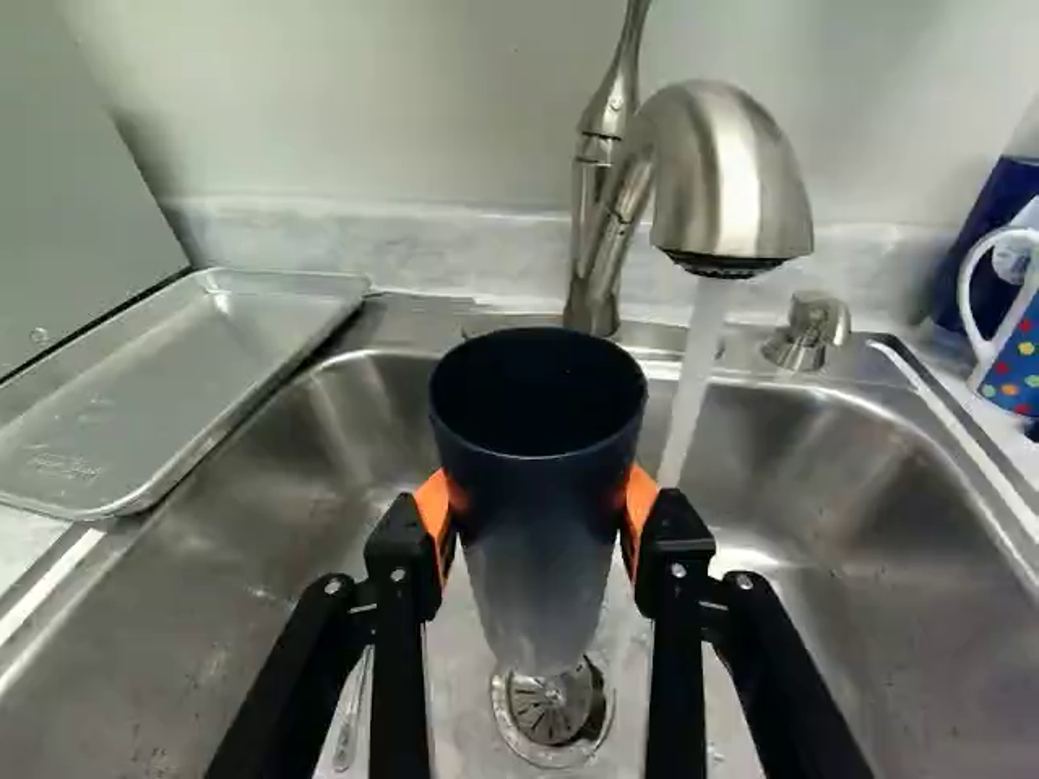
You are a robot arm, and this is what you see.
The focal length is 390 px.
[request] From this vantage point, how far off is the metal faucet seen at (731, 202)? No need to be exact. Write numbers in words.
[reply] twelve centimetres
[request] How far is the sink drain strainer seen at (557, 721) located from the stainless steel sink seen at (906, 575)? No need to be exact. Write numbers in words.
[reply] thirty-one centimetres
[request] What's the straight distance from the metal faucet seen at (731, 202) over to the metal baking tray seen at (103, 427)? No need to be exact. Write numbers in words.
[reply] forty-six centimetres
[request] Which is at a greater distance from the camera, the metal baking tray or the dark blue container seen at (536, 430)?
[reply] the metal baking tray
